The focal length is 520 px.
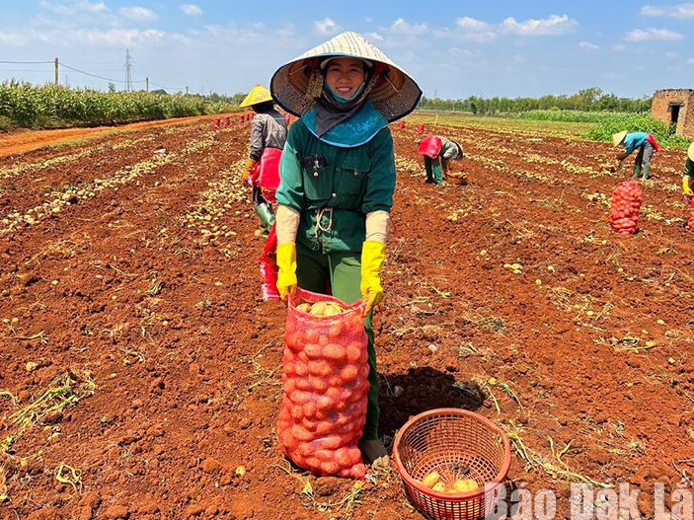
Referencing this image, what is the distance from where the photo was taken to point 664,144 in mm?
24121

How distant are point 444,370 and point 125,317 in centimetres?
271

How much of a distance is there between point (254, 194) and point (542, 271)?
3325mm

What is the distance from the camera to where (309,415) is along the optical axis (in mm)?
2477

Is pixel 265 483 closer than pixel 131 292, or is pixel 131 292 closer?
pixel 265 483

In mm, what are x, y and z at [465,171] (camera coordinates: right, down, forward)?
(2849, -2138, 12581)

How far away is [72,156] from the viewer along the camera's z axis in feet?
42.9

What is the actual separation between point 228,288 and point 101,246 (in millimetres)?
2019

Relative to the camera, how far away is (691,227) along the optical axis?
7.47m

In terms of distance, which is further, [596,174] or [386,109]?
[596,174]

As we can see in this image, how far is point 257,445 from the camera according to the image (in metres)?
2.92

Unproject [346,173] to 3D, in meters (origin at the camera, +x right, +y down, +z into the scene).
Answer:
(-0.01, -0.43, 2.57)

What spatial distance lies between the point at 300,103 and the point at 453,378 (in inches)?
83.6

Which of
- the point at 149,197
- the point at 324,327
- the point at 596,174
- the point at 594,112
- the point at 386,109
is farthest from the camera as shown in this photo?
the point at 594,112

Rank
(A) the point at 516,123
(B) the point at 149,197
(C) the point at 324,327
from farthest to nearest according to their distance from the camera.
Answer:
1. (A) the point at 516,123
2. (B) the point at 149,197
3. (C) the point at 324,327

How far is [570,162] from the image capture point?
14.5m

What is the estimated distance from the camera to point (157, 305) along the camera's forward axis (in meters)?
4.70

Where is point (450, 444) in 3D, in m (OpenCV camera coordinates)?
(0.55, 0.98, 2.78)

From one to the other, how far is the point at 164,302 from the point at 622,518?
12.6 feet

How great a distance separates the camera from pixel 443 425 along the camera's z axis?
275 cm

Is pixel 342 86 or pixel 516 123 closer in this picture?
pixel 342 86

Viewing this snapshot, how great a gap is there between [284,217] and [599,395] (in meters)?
2.48

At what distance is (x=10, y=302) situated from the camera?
4659mm
